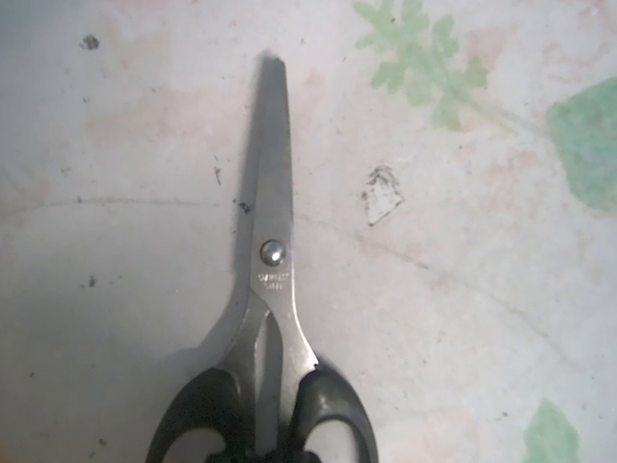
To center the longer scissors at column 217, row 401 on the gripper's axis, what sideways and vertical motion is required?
0.4 in left, 0.6 in up
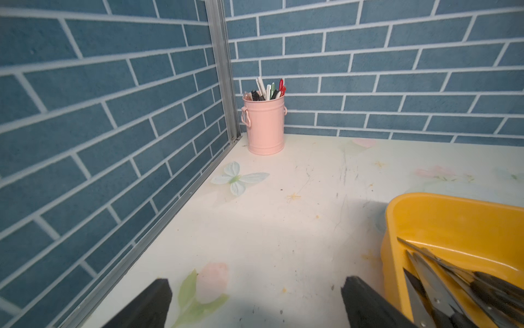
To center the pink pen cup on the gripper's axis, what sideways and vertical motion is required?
0.6 in right, 0.8 in up
